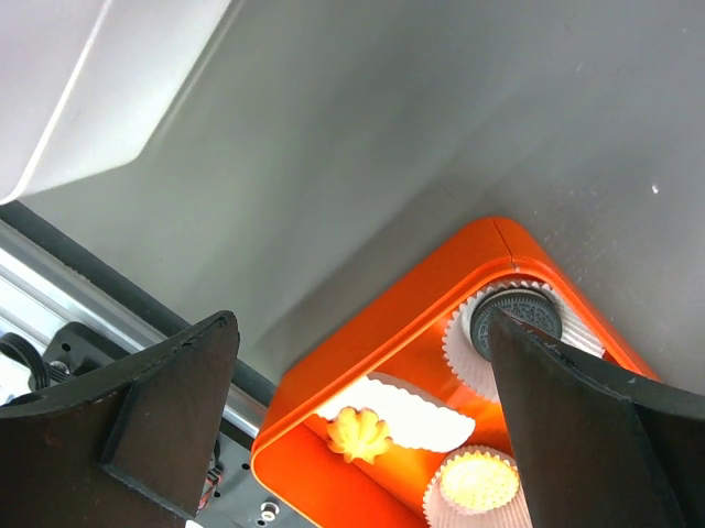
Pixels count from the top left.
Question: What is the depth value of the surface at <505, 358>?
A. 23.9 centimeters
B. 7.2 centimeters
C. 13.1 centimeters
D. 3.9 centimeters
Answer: C.

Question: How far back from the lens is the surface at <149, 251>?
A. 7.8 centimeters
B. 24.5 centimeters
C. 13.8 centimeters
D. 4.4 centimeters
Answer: B.

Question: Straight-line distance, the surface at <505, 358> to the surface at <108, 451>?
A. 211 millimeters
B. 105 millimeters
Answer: B.

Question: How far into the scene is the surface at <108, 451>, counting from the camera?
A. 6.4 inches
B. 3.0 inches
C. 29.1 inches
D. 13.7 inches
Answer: B.

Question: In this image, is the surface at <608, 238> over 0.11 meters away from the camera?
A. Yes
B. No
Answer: A.

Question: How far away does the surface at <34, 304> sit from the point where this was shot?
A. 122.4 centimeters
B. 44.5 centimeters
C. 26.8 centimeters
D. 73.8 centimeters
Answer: C.

